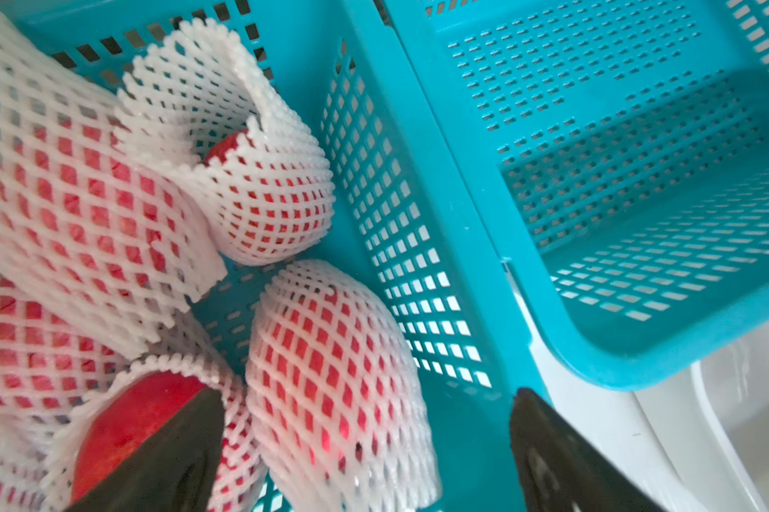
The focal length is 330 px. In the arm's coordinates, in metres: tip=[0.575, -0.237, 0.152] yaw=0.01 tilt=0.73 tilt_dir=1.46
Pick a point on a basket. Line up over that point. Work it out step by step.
Basket: pixel (622, 61)
Where the gripper would land: (357, 375)
Error right in the image ≈ 0.231 m
Error up in the image ≈ 0.217 m
Image right, in the arm's axes = (cos(yaw), sin(yaw)) = (cos(0.01), sin(0.01)) = (1.000, 0.010)
Image up, in the arm's axes = (-sin(yaw), cos(yaw)) = (-0.010, 1.000)
Move = error right × image right + error up × image up = 0.231 × (1.000, 0.010) + 0.217 × (-0.010, 1.000) = (0.229, 0.219) m
Target = tip + move = (0.575, -0.237) + (0.229, 0.219) = (0.804, -0.018) m
Length of the move = √(0.229² + 0.219²) = 0.317 m
Lined up to begin with (within 0.02 m)? 0.317 ≥ 0.02, so no
